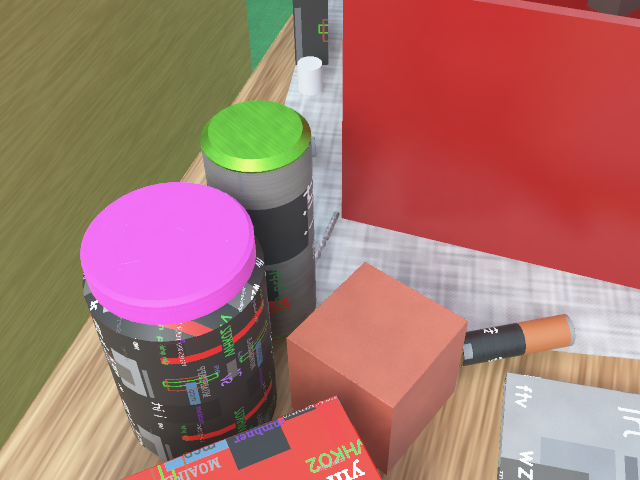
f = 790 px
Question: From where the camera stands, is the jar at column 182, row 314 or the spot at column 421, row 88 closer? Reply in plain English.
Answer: Of the jar at column 182, row 314 and the spot at column 421, row 88, nearest the camera position is the jar at column 182, row 314.

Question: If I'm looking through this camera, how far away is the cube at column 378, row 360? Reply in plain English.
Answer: In camera coordinates, the cube at column 378, row 360 has a depth of 36.9 centimetres.

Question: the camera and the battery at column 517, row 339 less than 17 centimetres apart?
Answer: no

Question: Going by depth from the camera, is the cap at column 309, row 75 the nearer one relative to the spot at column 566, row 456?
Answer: no

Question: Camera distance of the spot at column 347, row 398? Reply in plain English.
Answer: From where the picture was taken, the spot at column 347, row 398 is about 37.5 centimetres away.

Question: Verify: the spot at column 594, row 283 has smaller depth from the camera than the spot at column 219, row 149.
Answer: no

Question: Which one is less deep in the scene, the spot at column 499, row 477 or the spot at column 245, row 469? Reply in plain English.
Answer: Of the spot at column 245, row 469 and the spot at column 499, row 477, the one nearer the lens is the spot at column 245, row 469.

